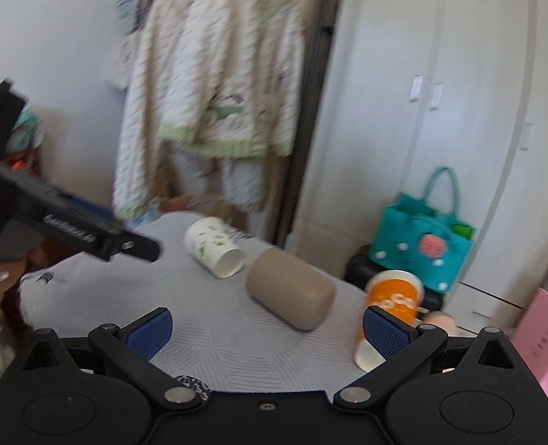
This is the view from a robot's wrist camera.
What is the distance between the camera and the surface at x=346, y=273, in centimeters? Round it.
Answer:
I'd estimate 93cm.
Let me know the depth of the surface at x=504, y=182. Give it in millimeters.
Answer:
I'd estimate 775mm.
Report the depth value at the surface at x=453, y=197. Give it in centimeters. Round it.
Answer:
It's 87cm away.
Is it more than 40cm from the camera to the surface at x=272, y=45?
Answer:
yes
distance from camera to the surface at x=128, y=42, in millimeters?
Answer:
Its depth is about 1079mm.
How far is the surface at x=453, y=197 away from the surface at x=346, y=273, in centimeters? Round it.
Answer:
Looks like 46cm.
